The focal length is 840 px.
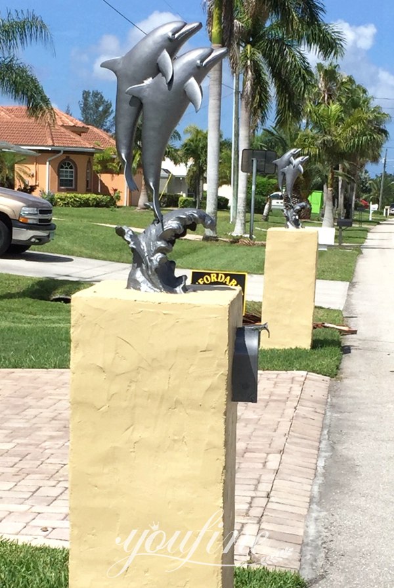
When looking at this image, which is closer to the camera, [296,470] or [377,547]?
[377,547]

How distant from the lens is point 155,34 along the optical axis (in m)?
3.68

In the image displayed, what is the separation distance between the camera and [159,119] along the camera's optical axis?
3727 millimetres

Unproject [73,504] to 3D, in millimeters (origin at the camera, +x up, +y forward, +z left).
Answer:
(-866, 3463, 509)

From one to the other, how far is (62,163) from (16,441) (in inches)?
1483

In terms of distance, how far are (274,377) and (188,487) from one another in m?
5.28

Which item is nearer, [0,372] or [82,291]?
[82,291]

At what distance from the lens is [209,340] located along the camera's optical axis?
3.30 metres

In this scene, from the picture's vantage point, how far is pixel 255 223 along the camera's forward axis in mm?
38812

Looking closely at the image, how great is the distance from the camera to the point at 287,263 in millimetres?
9859

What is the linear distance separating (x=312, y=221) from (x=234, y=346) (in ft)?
162

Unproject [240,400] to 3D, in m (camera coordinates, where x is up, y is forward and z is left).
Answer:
(-0.44, 3.47, -0.18)

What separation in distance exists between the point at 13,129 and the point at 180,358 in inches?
1642

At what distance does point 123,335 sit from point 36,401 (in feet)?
14.2

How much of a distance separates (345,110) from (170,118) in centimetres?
4183

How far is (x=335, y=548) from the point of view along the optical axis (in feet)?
15.5

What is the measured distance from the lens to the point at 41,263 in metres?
17.8

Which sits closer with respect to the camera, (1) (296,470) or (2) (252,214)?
(1) (296,470)

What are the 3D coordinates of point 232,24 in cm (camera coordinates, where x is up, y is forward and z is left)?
(787, 2462, -105)

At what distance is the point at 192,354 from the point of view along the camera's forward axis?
131 inches

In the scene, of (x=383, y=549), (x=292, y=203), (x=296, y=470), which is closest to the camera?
(x=383, y=549)

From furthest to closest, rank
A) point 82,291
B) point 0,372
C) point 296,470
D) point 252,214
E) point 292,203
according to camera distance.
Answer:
point 252,214
point 292,203
point 0,372
point 296,470
point 82,291

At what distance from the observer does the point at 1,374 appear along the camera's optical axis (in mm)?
8484
